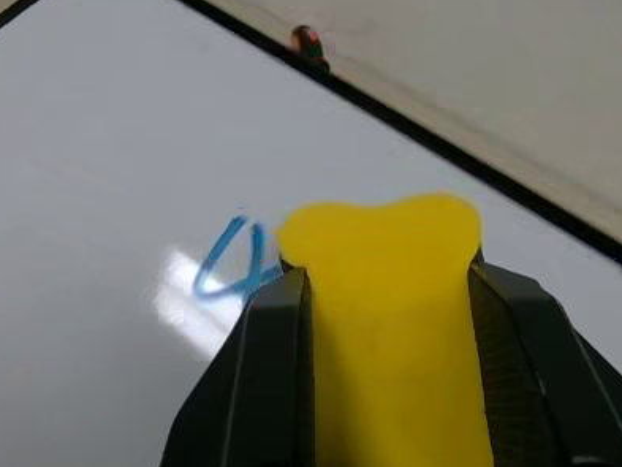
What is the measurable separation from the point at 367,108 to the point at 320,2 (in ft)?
1.46

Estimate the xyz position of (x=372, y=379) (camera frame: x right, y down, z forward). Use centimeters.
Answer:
(0.9, 2.2, 9.3)

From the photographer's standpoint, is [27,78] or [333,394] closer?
[333,394]

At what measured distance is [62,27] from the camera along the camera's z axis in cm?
17.9

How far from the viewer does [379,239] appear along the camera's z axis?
0.340ft

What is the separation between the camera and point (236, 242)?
142 mm

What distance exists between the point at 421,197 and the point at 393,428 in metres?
0.04

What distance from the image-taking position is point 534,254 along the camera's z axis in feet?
0.41

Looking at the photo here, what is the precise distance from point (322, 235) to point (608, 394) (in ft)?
0.17

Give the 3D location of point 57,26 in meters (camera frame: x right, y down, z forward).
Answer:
(-0.072, -0.059, 0.179)

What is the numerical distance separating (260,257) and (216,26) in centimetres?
7.0

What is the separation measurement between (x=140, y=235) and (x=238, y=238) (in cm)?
2.3

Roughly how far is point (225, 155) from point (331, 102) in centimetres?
2.9

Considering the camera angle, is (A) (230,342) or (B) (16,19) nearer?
(A) (230,342)

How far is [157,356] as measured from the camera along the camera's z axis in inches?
5.17

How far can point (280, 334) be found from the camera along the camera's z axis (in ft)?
0.25

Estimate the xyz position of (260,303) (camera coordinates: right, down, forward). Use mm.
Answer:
(-7, 10, 86)

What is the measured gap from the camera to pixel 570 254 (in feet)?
0.40

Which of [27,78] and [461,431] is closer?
[461,431]

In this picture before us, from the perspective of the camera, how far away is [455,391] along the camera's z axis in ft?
0.30

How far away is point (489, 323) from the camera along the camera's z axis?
87mm
